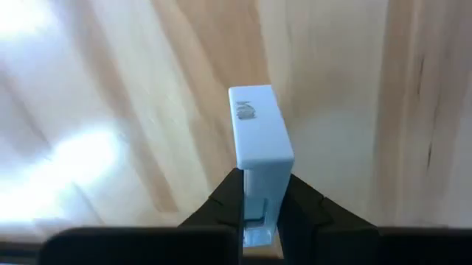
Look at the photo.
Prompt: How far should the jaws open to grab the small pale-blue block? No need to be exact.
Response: 15 millimetres

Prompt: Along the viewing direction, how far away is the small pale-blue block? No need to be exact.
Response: 71 millimetres

